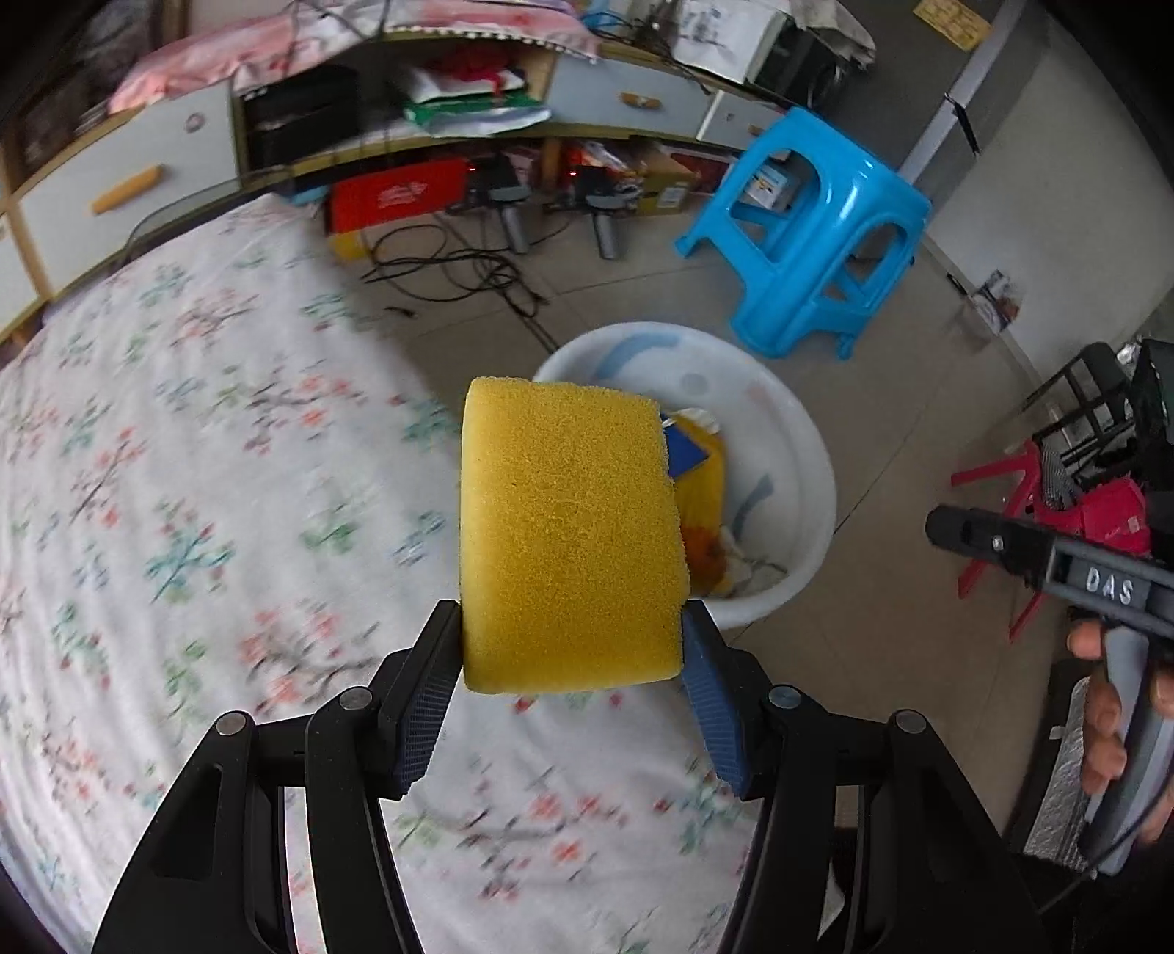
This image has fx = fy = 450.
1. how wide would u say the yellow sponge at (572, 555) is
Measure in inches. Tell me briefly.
The yellow sponge at (572, 555) has a width of 2.3 in.
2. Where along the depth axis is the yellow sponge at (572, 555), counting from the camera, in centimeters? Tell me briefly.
The depth of the yellow sponge at (572, 555) is 11.0 cm.
